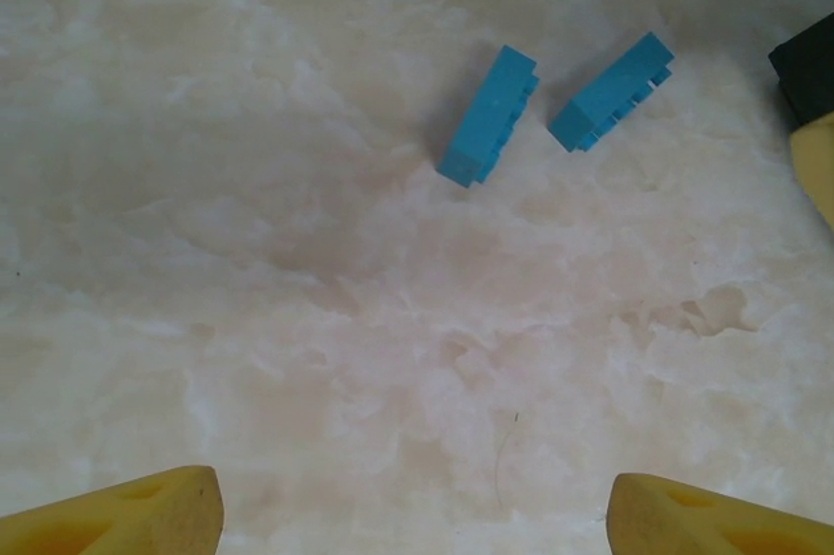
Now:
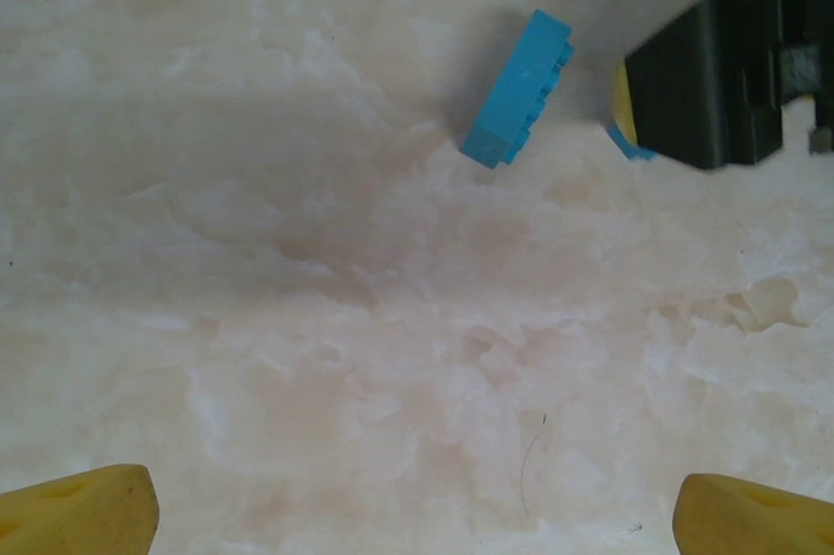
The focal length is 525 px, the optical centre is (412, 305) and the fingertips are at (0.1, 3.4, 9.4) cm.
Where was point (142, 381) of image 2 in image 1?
[141, 384]
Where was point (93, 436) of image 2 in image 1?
[93, 435]
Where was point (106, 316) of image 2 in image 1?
[107, 323]
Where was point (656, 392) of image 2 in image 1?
[619, 391]
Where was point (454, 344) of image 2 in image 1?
[433, 348]
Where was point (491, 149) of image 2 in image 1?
[465, 169]
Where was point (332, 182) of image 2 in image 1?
[319, 199]
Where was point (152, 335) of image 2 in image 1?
[150, 340]
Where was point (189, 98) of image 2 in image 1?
[187, 122]
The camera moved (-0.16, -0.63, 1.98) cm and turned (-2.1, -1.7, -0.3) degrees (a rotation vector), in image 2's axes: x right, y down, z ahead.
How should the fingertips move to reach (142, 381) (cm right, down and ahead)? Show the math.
In image 1: (141, 384)
Lens distortion: small
With the camera's turn undone = (141, 384) rotated by (2.1, 1.7, 0.3) degrees = (161, 362)
Shift in x = 161 - 142 = 19 px
Pixels from centre = 161 - 412 = -251 px
Depth = (focal length * move right - pixels from centre * move ahead) / shift = (525 * (-0.16) - (-251) * 1.98) / 19 = (-84 - (-496.98)) / 19 = 412.98 / 19 = 21.7 cm
Right of the camera ≈ -11.3 cm
Down from the camera ≈ 3.2 cm
Offset = (right, down, depth) - fingertips = (-11.3, 3.2, 21.7) - (0.1, 3.4, 9.4) = (-11.4, -0.2, 12.3) cm
Between the fingers? no
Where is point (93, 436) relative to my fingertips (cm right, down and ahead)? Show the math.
In image 1: (93, 435)
Lens distortion: small
With the camera's turn undone = (93, 435) rotated by (2.1, 1.7, 0.3) degrees = (116, 411)
Shift in y = 411 - 436 = -25 px
Pixels from centre = 411 - 305 = 106 px
Depth = (focal length * move down - pixels from centre * move ahead) / shift = (525 * (-0.63) - 106 * 1.98) / (-25) = (-330.75 - 209.88) / (-25) = -540.63 / (-25) = 21.6 cm
Right of the camera ≈ -13.3 cm
Down from the camera ≈ 5.4 cm
Offset = (right, down, depth) - fingertips = (-13.3, 5.4, 21.6) - (0.1, 3.4, 9.4) = (-13.4, 2.0, 12.2) cm
Between the fingers? no
